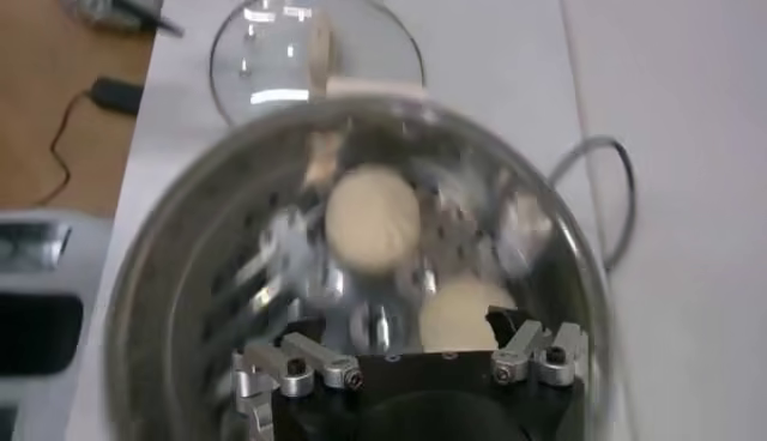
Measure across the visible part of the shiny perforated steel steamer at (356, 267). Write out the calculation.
True size ≈ 27.7 cm
Endpoints: (122, 268), (597, 267)
Size in the image = sqrt((597 - 122)^2 + (268 - 267)^2) = 475 px
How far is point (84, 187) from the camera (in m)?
1.157
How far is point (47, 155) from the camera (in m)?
1.173
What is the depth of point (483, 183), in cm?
29.6
